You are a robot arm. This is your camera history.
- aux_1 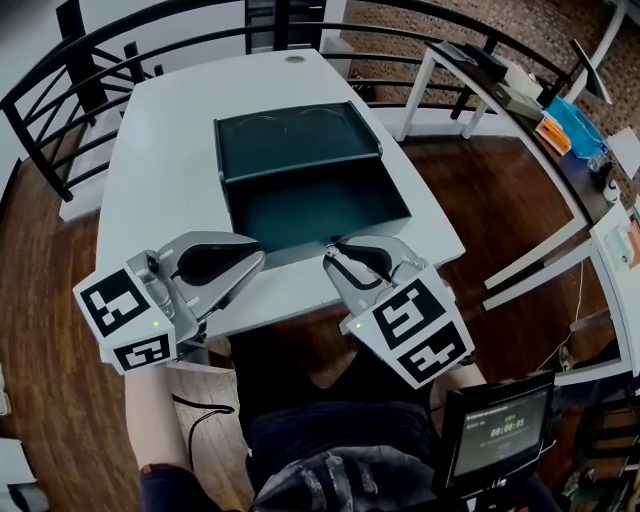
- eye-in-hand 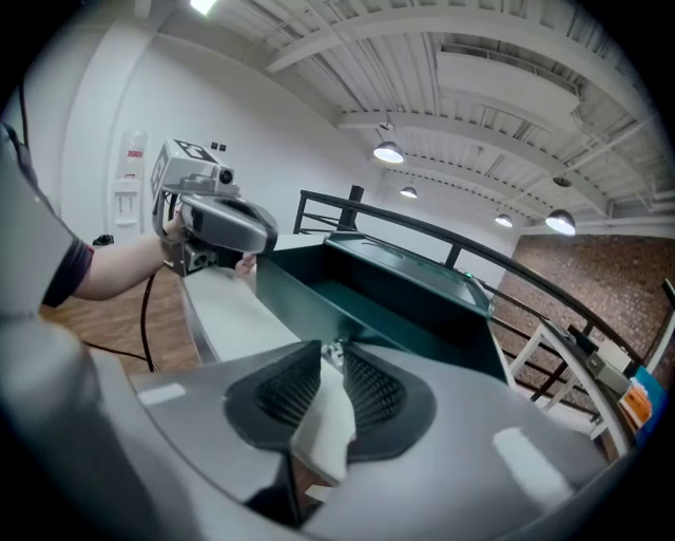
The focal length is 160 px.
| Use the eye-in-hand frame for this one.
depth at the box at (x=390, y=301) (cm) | 23.1 |
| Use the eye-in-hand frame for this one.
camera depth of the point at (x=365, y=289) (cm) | 25.2 |
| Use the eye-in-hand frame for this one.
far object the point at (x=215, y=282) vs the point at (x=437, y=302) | point at (x=437, y=302) |
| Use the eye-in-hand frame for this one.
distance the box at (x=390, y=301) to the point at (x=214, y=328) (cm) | 21.9 |
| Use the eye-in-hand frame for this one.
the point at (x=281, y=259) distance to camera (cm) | 18.7 |
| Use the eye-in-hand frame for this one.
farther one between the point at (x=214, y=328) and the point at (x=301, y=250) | point at (x=301, y=250) |
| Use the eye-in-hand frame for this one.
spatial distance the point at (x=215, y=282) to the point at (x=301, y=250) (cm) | 11.8 |
